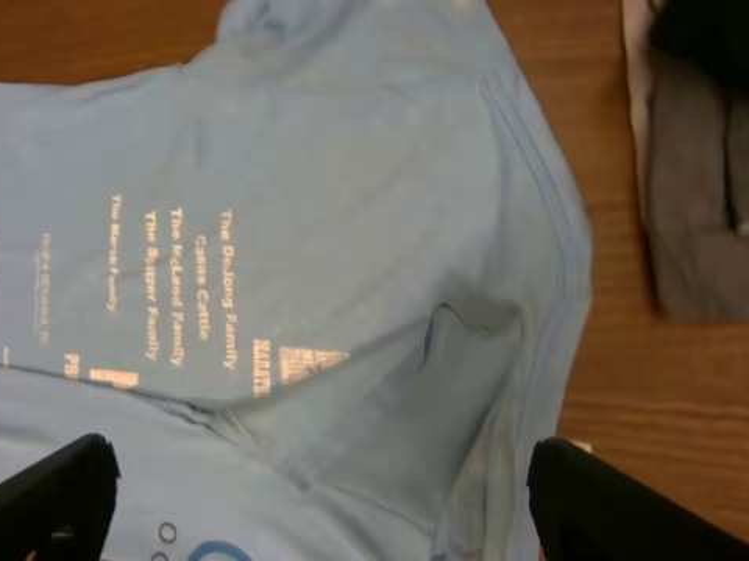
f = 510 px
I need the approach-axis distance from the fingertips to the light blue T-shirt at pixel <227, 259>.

~25.9 cm

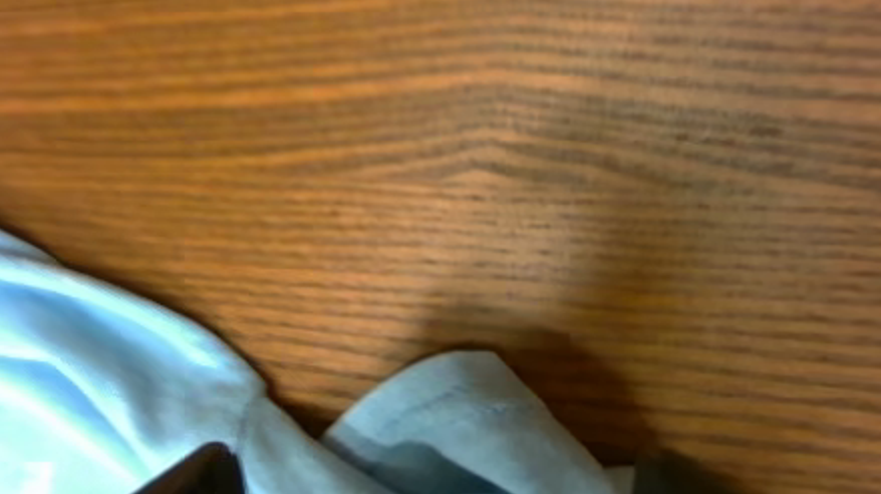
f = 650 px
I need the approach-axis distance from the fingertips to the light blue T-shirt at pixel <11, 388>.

~7.4 cm

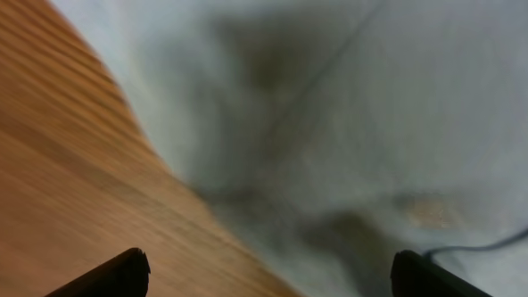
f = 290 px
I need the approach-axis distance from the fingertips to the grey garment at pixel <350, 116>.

~4.6 cm

